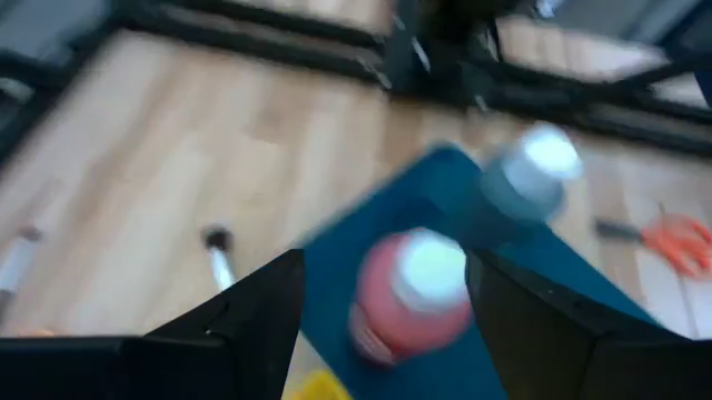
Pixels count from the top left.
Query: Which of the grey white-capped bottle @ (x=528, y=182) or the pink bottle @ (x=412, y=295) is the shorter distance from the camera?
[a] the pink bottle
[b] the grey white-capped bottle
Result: a
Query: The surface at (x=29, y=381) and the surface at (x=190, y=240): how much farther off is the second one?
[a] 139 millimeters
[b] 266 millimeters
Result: b
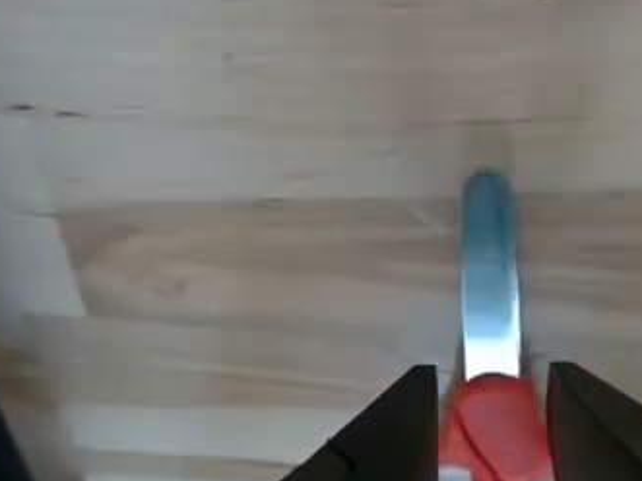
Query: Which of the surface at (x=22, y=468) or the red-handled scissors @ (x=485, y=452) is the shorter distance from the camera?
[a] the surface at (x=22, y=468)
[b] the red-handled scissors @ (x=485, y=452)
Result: b
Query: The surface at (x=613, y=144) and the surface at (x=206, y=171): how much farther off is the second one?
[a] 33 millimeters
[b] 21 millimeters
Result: b
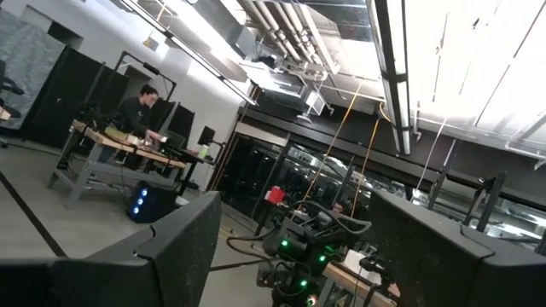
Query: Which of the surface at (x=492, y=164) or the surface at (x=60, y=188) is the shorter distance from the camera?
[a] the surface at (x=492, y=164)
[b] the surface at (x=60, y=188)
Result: b
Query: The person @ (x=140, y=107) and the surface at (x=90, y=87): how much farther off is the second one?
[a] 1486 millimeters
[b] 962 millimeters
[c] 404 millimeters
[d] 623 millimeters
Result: b
